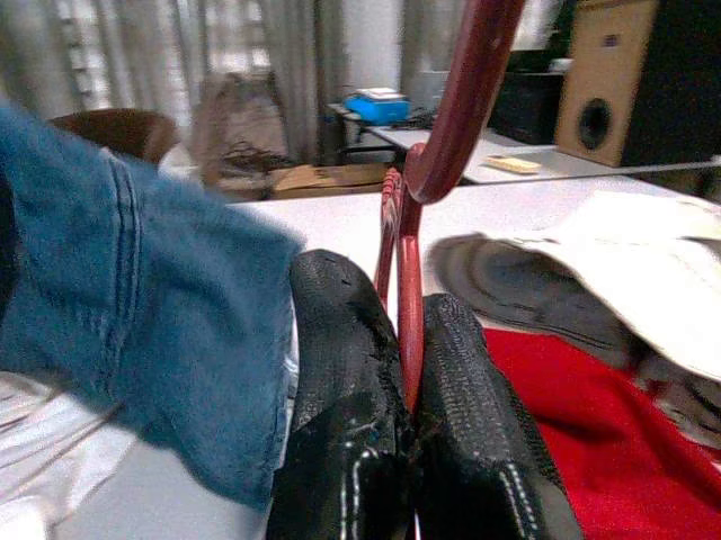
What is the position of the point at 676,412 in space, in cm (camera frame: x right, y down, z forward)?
(19.3, 9.0, 27.6)

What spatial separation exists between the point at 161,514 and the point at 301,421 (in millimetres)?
242

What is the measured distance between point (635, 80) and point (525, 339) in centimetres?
83.7

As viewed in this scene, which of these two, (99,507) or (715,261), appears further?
(715,261)

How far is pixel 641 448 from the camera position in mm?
261

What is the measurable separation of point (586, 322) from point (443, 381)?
354 mm

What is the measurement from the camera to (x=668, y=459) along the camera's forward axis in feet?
0.831

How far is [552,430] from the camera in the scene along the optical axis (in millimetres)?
294

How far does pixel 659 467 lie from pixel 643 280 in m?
0.114

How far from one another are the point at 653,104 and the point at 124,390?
3.514 ft

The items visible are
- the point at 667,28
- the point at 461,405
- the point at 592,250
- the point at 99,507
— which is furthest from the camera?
the point at 667,28

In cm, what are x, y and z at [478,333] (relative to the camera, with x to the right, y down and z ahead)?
(2.1, 1.2, 8.1)

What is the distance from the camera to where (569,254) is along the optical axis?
12.38 inches

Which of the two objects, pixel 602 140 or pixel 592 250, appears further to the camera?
pixel 602 140

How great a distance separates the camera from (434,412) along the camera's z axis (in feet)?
0.207

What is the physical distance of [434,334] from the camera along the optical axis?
0.077 metres

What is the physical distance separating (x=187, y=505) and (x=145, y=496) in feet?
0.087

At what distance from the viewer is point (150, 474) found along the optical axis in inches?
10.61

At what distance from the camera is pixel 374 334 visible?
0.235 ft

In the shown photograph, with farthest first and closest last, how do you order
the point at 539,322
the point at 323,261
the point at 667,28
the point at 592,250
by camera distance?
the point at 667,28
the point at 539,322
the point at 592,250
the point at 323,261

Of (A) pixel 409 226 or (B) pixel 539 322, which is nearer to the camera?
(A) pixel 409 226

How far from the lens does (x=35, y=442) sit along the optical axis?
11.05 inches

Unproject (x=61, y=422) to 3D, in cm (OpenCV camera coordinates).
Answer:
(-19.4, 10.2, 29.2)
